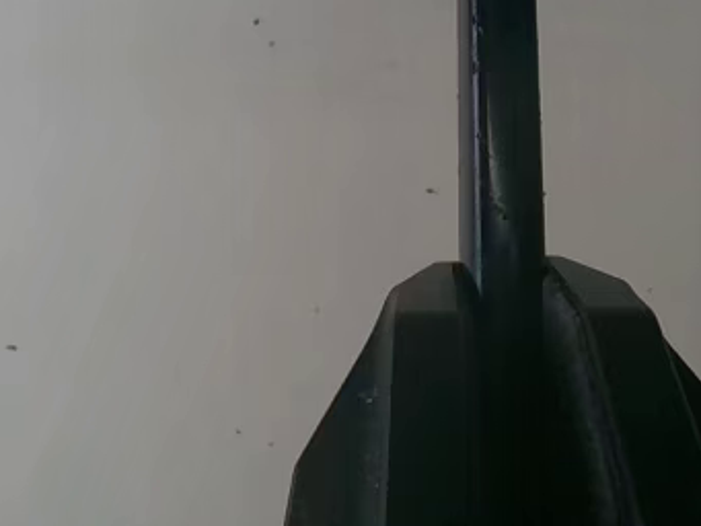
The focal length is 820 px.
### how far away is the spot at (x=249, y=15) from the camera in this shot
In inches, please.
7.0 in.

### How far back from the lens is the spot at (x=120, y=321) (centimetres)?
15.7 cm.

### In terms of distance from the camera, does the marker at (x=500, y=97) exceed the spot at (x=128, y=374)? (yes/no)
No.

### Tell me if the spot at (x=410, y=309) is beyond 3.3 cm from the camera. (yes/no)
Yes.

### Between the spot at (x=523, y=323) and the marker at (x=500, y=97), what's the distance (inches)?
1.0 in.

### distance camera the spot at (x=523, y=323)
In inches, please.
3.3 in.

